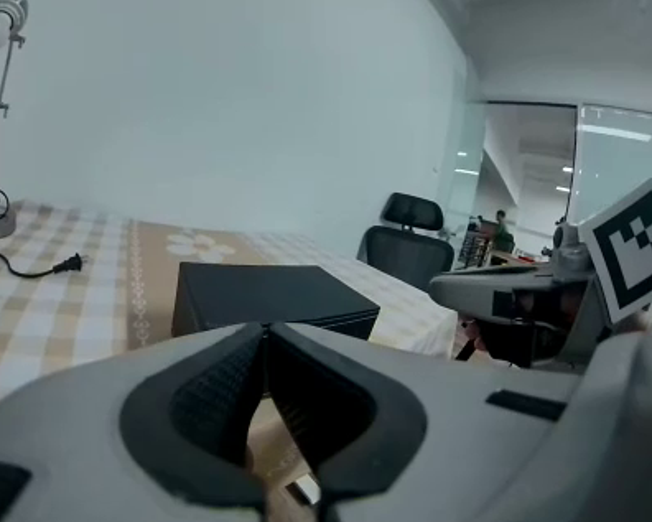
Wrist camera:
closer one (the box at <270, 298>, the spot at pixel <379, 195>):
The box at <270, 298>
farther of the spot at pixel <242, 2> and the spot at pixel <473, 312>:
The spot at pixel <242, 2>
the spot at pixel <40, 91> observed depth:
240mm
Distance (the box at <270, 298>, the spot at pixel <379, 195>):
1165mm
